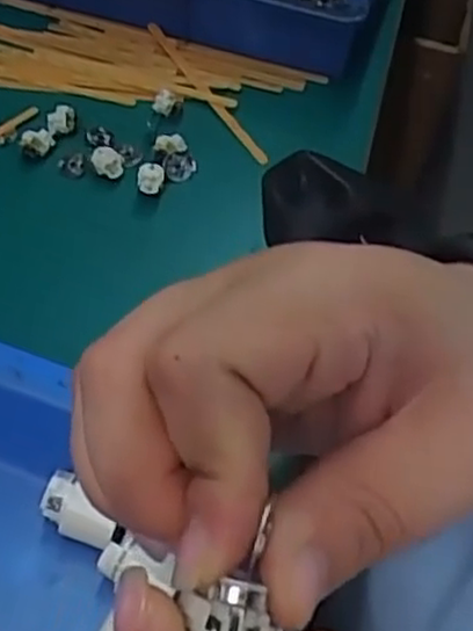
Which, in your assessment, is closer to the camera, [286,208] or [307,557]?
[307,557]

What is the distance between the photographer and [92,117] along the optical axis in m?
0.43

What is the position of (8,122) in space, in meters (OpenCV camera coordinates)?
(-0.119, -0.100, 0.417)

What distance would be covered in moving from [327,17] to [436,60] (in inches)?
29.05

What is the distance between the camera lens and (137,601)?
14.7 cm

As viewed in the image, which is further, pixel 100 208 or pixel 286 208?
pixel 100 208

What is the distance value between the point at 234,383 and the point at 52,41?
37.5 centimetres

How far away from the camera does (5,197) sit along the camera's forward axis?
0.39 meters

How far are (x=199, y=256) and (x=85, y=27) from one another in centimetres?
18.5

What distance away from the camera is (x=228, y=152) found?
16.50 inches

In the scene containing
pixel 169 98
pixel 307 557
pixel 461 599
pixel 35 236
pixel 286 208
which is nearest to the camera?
pixel 307 557

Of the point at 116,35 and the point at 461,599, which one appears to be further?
the point at 116,35

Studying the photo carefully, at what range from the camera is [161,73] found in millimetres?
451

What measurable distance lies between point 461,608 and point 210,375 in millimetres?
104

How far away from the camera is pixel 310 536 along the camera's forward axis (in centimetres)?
15.5

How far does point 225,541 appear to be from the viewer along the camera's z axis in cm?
14.8

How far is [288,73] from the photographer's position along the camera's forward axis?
0.46m

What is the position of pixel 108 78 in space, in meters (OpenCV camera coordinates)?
(-0.071, -0.132, 0.448)

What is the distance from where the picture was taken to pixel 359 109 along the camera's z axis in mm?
458

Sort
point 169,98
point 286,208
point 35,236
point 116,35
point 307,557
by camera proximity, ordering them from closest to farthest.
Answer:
1. point 307,557
2. point 286,208
3. point 35,236
4. point 169,98
5. point 116,35

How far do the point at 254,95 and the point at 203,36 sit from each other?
5.3cm

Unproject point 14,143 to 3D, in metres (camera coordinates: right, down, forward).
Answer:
(-0.114, -0.088, 0.412)

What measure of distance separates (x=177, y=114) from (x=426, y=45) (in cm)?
73.6
